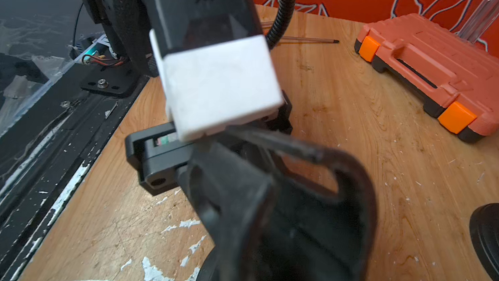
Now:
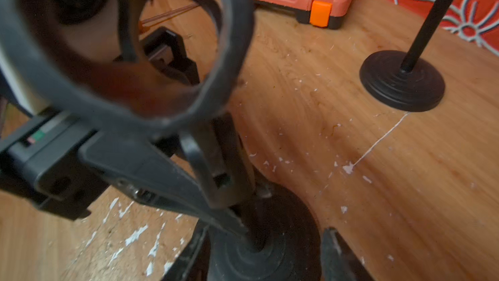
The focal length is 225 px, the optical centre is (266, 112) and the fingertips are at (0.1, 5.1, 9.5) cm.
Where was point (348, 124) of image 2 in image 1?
[427, 267]
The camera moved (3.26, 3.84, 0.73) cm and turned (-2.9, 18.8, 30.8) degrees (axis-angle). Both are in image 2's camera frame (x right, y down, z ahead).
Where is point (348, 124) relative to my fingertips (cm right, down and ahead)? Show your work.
In image 1: (427, 267)
Lens distortion: small, but non-square pixels can throw off triangulation
Estimated depth ≈ 29.0 cm
Right of the camera ≈ 10.5 cm
Down from the camera ≈ 1.4 cm
Offset = (right, down, depth) - fingertips = (10.5, 1.4, 29.0) - (0.1, 5.1, 9.5) = (10.4, -3.7, 19.5) cm
Would the fingertips close on that exact spot? no
